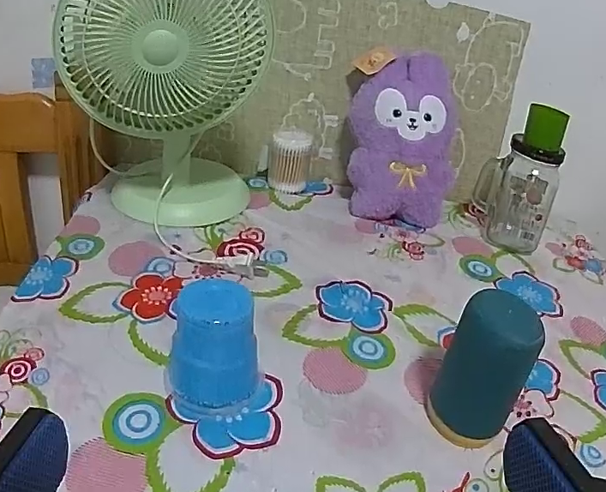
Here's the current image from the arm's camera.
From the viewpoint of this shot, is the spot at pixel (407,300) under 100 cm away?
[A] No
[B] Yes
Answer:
B
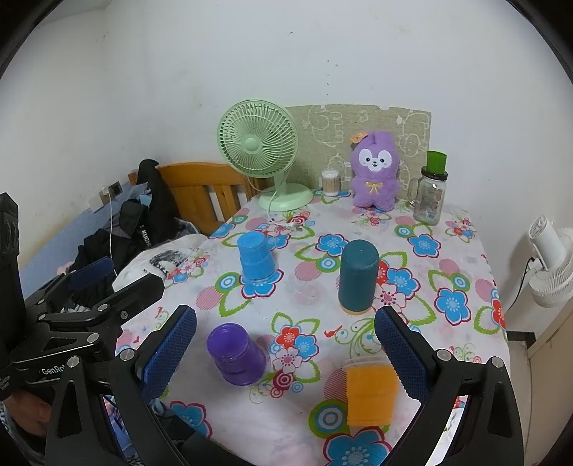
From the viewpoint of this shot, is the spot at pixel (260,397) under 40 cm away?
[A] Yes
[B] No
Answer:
A
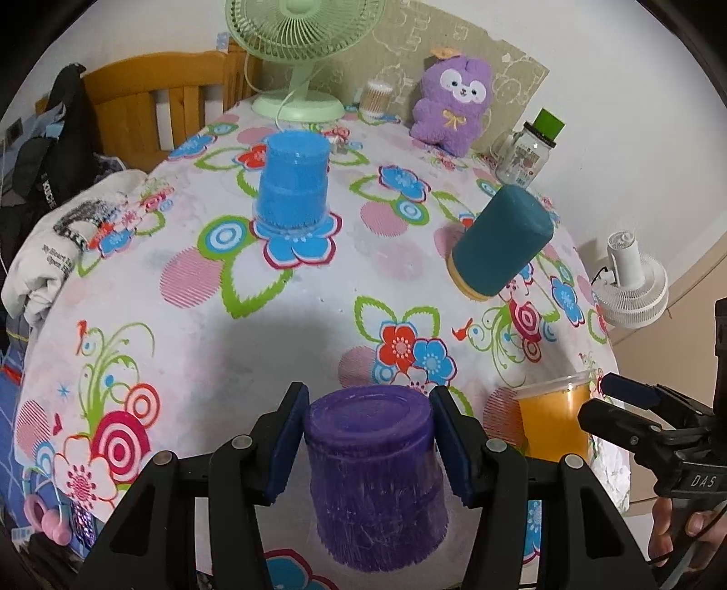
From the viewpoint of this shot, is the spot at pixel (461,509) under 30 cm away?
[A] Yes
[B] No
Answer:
A
